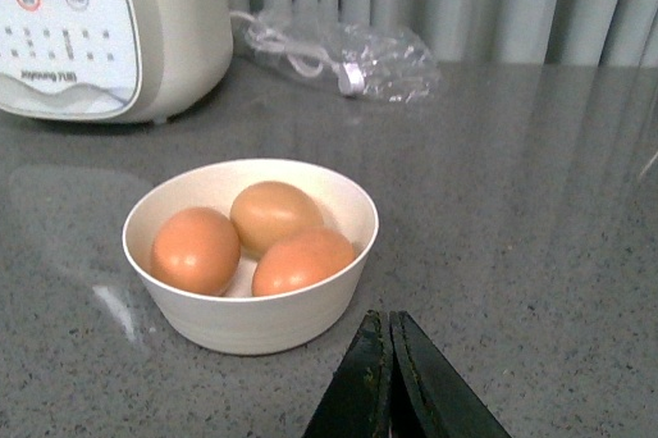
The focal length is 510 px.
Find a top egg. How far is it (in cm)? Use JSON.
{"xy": [272, 210], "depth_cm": 25.8}
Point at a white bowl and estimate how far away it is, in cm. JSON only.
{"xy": [234, 323], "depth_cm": 20.4}
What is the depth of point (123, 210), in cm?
33.6
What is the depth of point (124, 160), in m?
0.397
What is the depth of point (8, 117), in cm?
47.0
